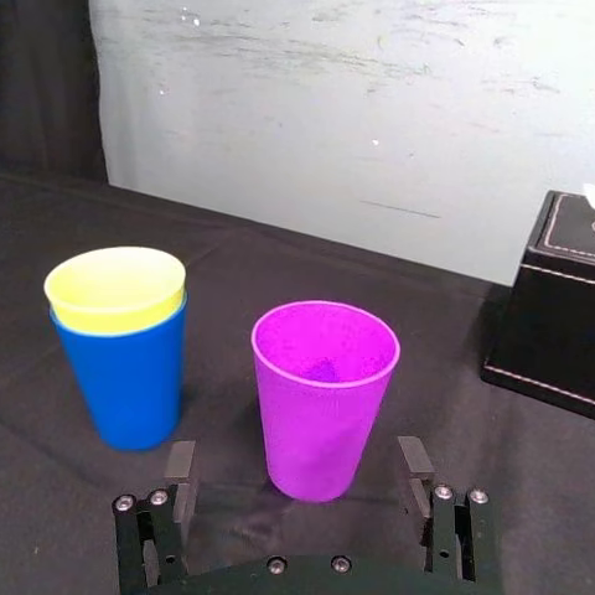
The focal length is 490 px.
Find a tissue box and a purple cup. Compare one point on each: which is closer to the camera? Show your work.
Tissue box: pixel (575, 341), depth ≈ 27.5 cm
Purple cup: pixel (325, 353), depth ≈ 24.9 cm
Compare the depths: 24.9 < 27.5
Closer: purple cup
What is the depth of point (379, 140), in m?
0.68
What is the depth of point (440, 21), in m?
0.58
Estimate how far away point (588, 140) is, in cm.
55.6
